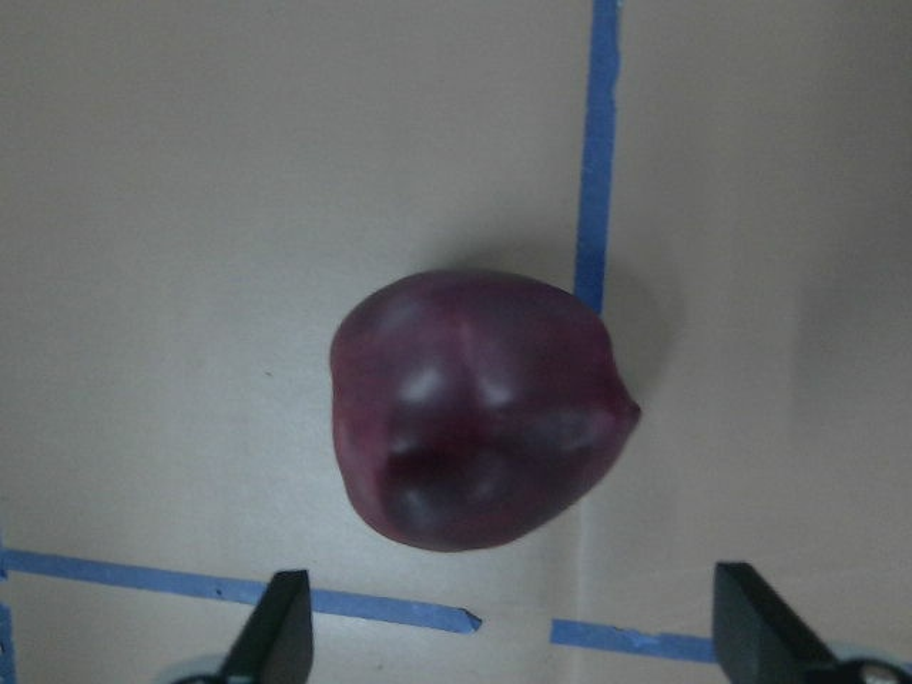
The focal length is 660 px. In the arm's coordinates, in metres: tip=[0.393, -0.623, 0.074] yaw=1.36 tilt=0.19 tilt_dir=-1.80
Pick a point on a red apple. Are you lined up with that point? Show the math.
Red apple: at (482, 405)
Where the gripper would land: (519, 545)
Gap right in the image ≈ -0.007 m
Gap up in the image ≈ 0.042 m
Image right, in the arm's axes = (cos(yaw), sin(yaw)) = (cos(1.36), sin(1.36)) = (0.209, 0.978)
Image up, in the arm's axes = (-sin(yaw), cos(yaw)) = (-0.978, 0.209)
Move = gap right × image right + gap up × image up = -0.007 × (0.209, 0.978) + 0.042 × (-0.978, 0.209) = (-0.043, 0.002) m
New position = tip + move = (0.393, -0.623) + (-0.043, 0.002) = (0.350, -0.621) m
Length of the move = √((-0.043)² + 0.002²) = 0.043 m
Lined up (within 0.02 m)? 0.043 ≥ 0.02, so no
